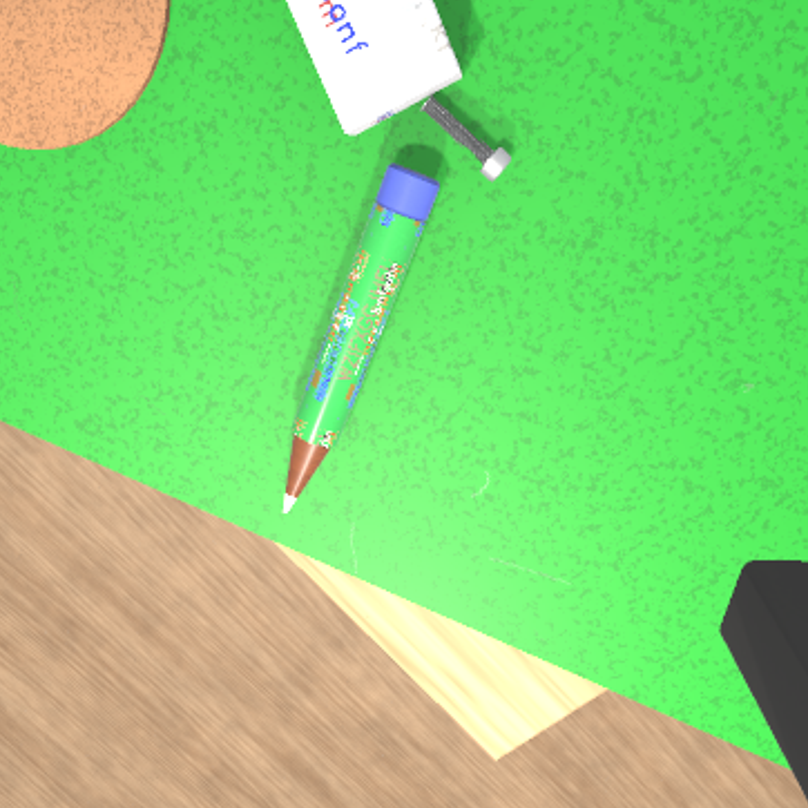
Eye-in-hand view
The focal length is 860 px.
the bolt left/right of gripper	Right.
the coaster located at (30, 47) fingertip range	253 mm.
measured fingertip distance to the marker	190 mm.
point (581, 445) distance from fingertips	219 mm.
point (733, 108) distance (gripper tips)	233 mm.
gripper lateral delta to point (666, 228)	104 mm right.
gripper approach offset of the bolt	203 mm.
